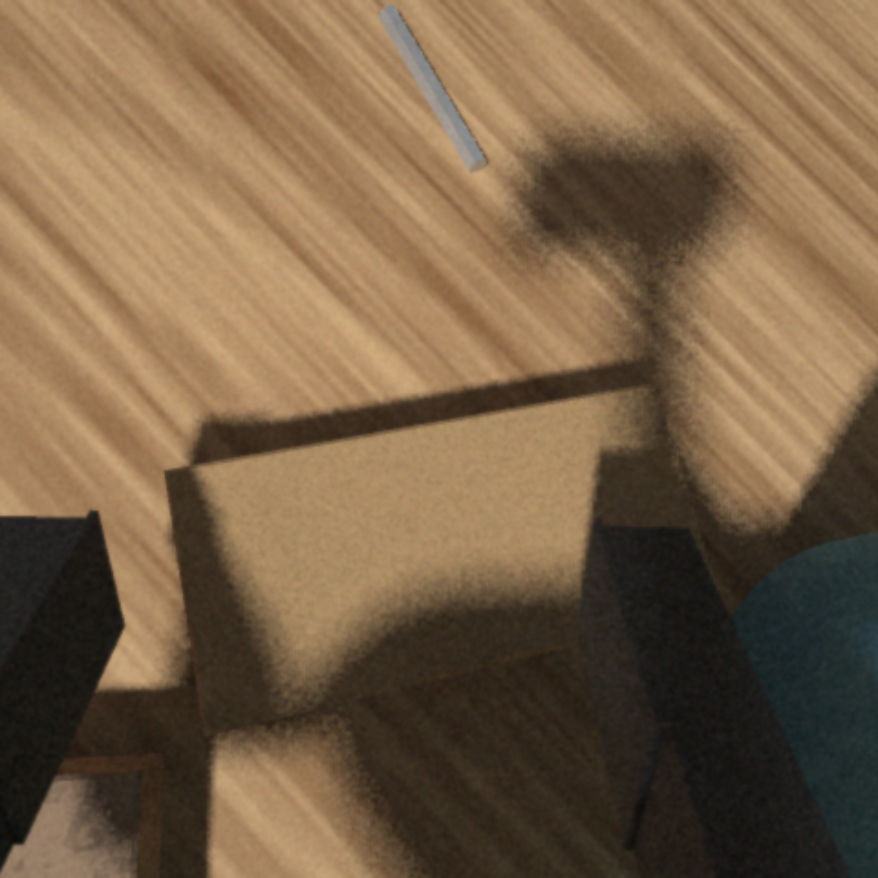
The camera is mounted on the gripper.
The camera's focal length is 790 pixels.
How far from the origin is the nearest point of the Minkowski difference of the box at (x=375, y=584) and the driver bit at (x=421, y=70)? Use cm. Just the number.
6.5
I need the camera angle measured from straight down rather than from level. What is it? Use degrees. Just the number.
17
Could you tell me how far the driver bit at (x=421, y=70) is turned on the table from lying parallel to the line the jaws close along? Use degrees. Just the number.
60
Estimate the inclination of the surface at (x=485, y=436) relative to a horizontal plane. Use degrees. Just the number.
0
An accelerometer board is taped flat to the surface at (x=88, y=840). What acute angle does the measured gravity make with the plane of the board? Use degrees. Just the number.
90
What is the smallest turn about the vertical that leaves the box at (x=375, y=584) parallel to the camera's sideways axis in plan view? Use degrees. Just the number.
13
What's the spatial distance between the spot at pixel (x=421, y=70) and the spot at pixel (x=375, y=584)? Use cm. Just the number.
12.6
